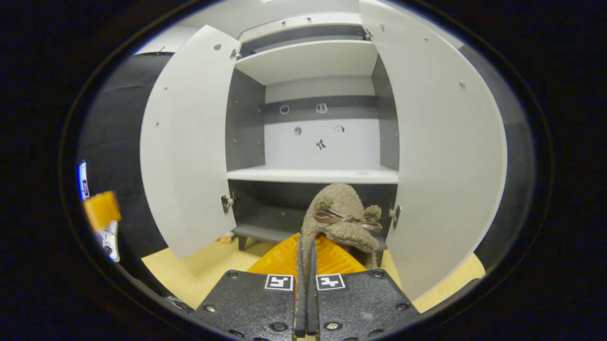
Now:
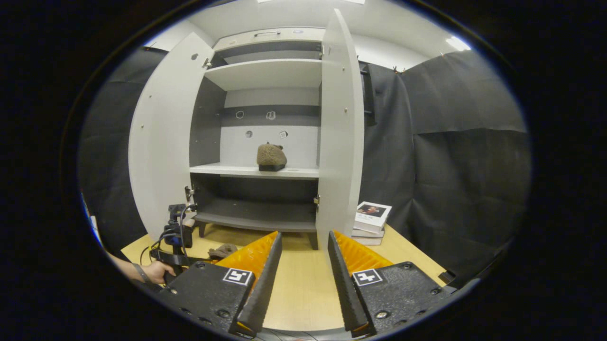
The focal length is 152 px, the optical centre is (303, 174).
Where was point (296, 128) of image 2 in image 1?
[353, 122]
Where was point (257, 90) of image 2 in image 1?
[300, 82]
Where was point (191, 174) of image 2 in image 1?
[230, 181]
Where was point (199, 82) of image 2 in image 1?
[230, 74]
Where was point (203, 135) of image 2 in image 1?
[243, 135]
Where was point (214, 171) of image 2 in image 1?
[259, 177]
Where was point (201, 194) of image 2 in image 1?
[242, 204]
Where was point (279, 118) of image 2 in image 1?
[331, 111]
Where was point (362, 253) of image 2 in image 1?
on the gripper
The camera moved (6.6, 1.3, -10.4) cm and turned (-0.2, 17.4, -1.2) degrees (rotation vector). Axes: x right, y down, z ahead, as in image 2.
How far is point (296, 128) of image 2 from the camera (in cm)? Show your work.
Match in image 1: (353, 122)
Lens distortion: too large to triangulate
Depth ≈ 67.9 cm
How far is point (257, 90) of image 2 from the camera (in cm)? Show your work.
Match in image 1: (300, 82)
Lens distortion: too large to triangulate
Depth ≈ 63.7 cm
